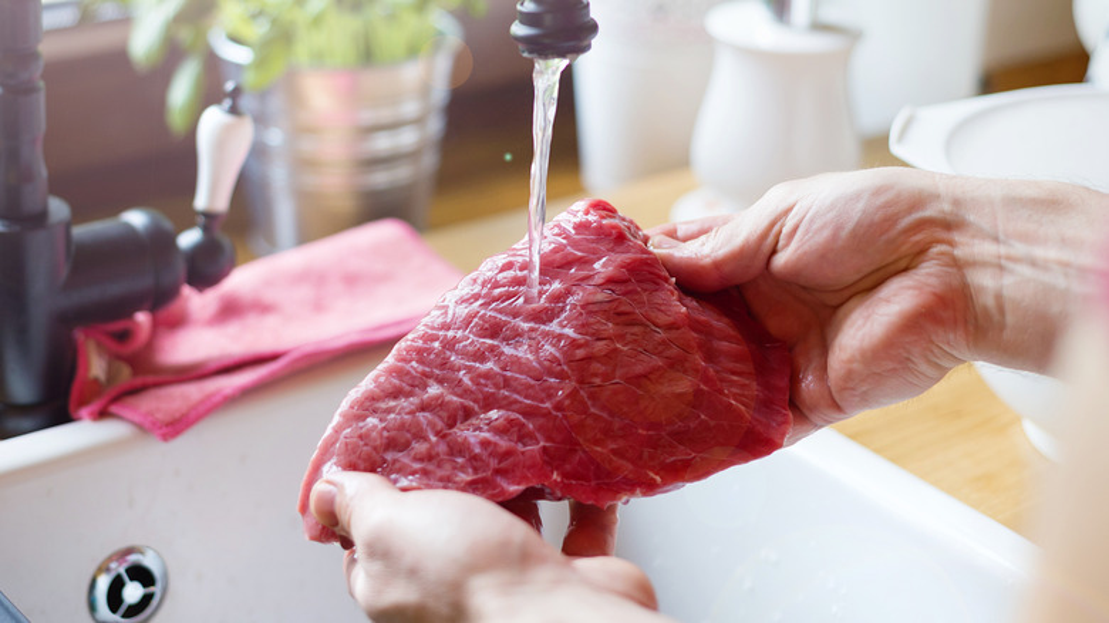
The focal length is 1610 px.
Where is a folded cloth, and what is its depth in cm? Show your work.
Pixel: (258, 327)
Endpoints: (70, 398), (442, 259)
Size in pixels = √((442 − 70)² + (398 − 259)²) = 397 px
True size ≈ 22.0 cm
Distance = focal length × true size / size in pixels = 1610 × 22.0 / 397 = 89.2 cm
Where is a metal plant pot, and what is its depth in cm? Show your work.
Pixel: (343, 141)
Endpoints: (246, 192), (448, 84)
Size in pixels = √((448 − 246)² + (192 − 84)²) = 229 px
True size ≈ 14.7 cm
Distance = focal length × true size / size in pixels = 1610 × 14.7 / 229 = 103.3 cm
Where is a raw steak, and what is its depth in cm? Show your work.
Pixel: (565, 380)
Endpoints: (334, 418), (782, 346)
Size in pixels = √((782 − 334)² + (418 − 346)²) = 454 px
True size ≈ 19.9 cm
Distance = focal length × true size / size in pixels = 1610 × 19.9 / 454 = 70.6 cm
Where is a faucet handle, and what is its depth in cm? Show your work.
Pixel: (215, 189)
Endpoints: (199, 289), (232, 83)
Size in pixels = √((232 − 199)² + (289 − 83)²) = 209 px
True size ≈ 11.2 cm
Distance = focal length × true size / size in pixels = 1610 × 11.2 / 209 = 86.3 cm
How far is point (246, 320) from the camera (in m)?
0.900
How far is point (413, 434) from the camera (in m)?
0.683
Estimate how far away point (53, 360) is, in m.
0.818
